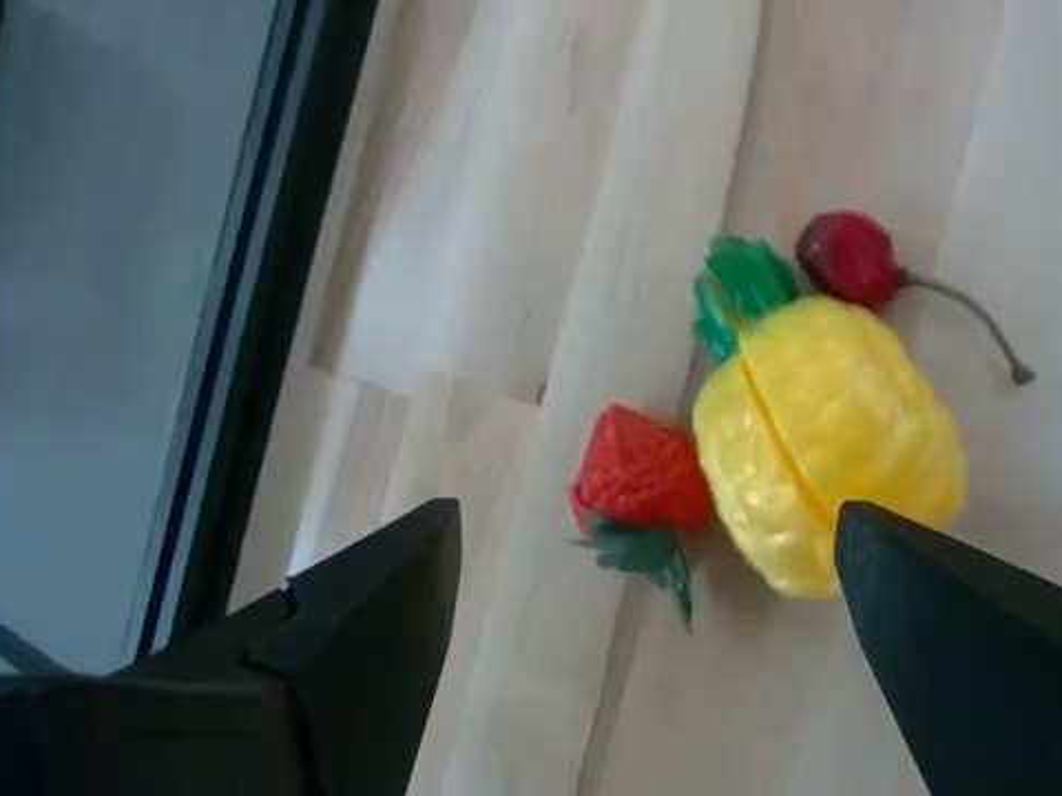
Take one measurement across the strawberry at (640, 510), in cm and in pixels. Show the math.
True size ~ 3.1 cm
Opposite edges: (572, 496), (706, 525)
Size in the image = sqrt((706 - 572)**2 + (525 - 496)**2) = 137 px
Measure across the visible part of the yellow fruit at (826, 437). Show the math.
True size ~ 4.4 cm
Opposite edges: (717, 505), (922, 378)
Size in the image = sqrt((922 - 717)**2 + (505 - 378)**2) = 241 px
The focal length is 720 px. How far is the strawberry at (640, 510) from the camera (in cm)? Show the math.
Depth = focal length * true size / size in the image = 720 * 3.1 / 137 = 16.3 cm
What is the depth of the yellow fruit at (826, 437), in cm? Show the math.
Depth = focal length * true size / size in the image = 720 * 4.4 / 241 = 13.1 cm
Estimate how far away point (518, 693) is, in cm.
19.4
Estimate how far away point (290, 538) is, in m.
0.231
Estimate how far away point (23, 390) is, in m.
1.788
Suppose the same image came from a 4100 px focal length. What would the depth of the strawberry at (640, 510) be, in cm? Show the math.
Depth = focal length * true size / size in the image = 4100 * 3.1 / 137 = 92.8 cm
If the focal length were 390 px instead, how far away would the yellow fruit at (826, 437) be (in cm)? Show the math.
Depth = focal length * true size / size in the image = 390 * 4.4 / 241 = 7.1 cm
